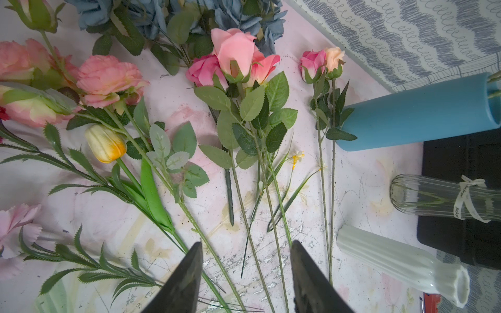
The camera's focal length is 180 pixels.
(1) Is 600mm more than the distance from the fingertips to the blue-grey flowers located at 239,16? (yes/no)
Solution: Yes
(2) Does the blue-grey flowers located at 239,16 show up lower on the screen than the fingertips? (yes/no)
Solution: No
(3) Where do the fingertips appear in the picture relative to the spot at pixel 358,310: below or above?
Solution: Above
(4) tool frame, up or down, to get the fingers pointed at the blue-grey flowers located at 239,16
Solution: Up
